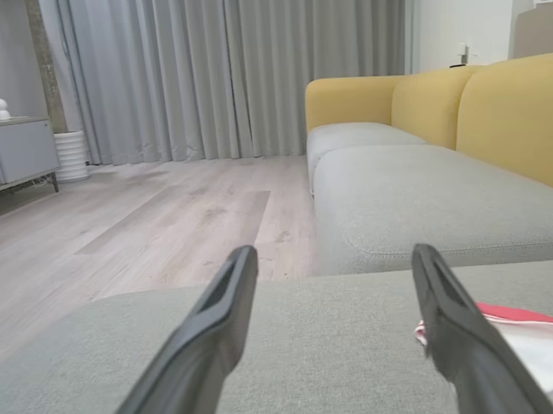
Input: Which has the lower depth value, pixel x=496, y=299 or pixel x=154, y=34?
Output: pixel x=496, y=299
Input: What depth does the camera see pixel x=307, y=24 at? A rough figure will do.
Output: I'd say 3.4 metres.
Input: how much further back is pixel x=212, y=32 compared to pixel x=178, y=280
A rough figure will do.
Output: That's about 2.2 metres.
